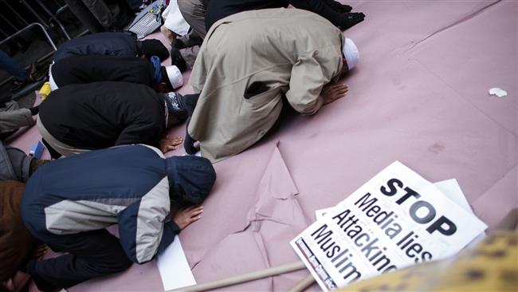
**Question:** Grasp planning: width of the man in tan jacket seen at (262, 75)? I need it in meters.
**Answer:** 0.57 meters

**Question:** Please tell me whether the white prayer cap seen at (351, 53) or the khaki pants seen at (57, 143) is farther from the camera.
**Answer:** the khaki pants

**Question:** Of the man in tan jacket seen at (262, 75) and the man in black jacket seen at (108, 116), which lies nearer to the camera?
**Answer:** the man in tan jacket

